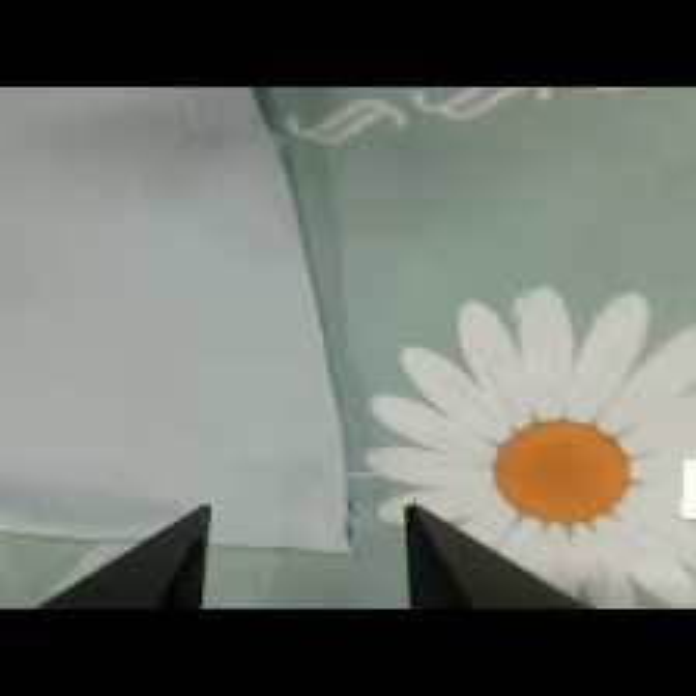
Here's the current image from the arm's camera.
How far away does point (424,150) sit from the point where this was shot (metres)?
The camera is 0.189 m from point (424,150).

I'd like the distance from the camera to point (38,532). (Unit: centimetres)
31.3 cm from the camera.

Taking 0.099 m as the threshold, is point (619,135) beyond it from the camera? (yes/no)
Yes

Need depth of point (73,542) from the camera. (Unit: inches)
12.1 in.

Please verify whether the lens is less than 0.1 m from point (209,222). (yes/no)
No

